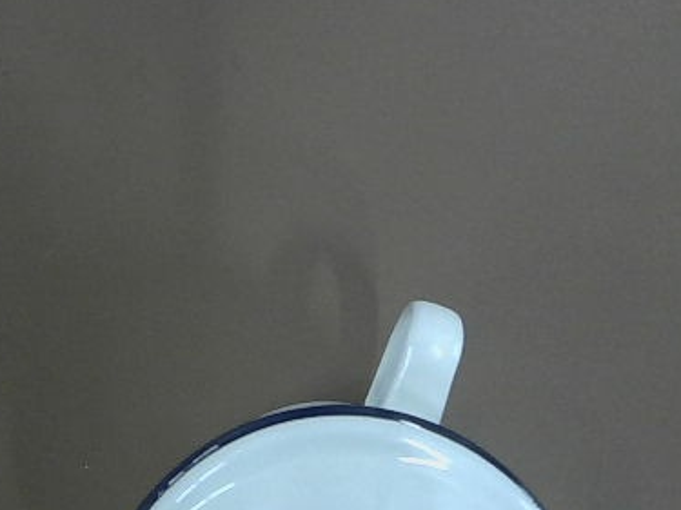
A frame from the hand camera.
Prompt: What's the distance to the surface at x=129, y=416 from the camera position?
Response: about 0.279 m

Prompt: What's the distance to the surface at x=227, y=158 from the camera position?
Response: about 0.288 m

Prompt: What's the distance to the surface at x=73, y=412 from the camera position?
Response: about 0.279 m

Prompt: What's the distance to the surface at x=591, y=463 from the camera position?
Response: about 0.286 m

Prompt: What's the distance to the surface at x=538, y=124 from the camera position?
Response: about 0.294 m

Prompt: What's the distance to the surface at x=671, y=115 from the camera position?
Response: about 0.297 m

Prompt: please estimate depth for the surface at x=612, y=485
Response: about 0.285 m

